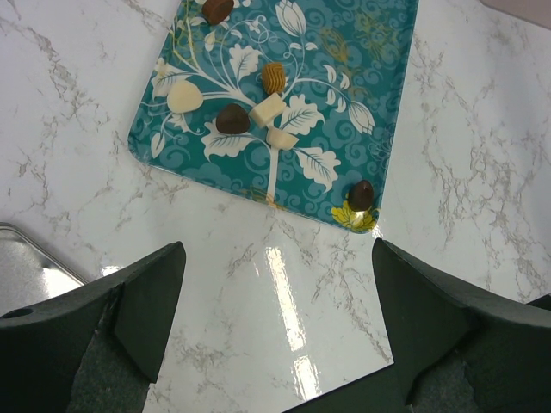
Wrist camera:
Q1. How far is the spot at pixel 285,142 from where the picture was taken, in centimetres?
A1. 34.0 centimetres from the camera.

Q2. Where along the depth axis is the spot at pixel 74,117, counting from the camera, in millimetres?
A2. Roughly 307 millimetres from the viewpoint.

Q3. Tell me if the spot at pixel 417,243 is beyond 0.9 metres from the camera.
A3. no

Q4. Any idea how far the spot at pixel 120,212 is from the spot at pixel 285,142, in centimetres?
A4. Just about 17.0 centimetres.

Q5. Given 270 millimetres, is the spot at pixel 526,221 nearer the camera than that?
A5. no

